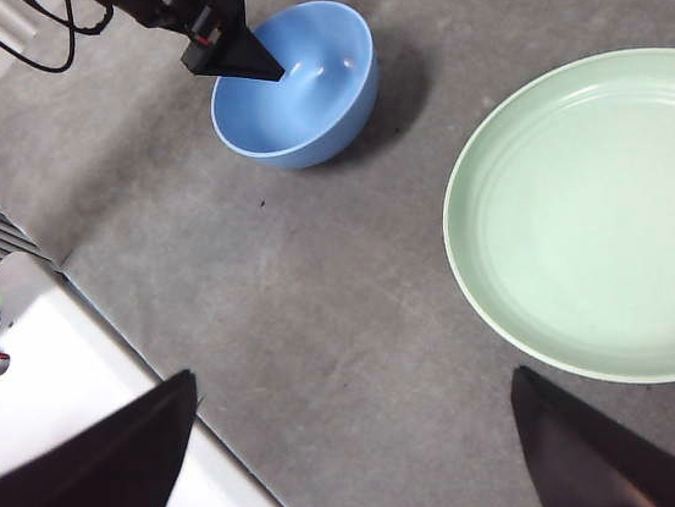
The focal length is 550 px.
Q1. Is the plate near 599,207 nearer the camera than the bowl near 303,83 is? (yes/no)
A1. yes

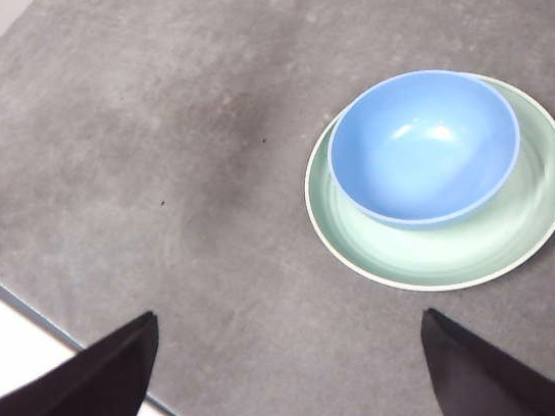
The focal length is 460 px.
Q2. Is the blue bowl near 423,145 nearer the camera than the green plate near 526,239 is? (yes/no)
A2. no

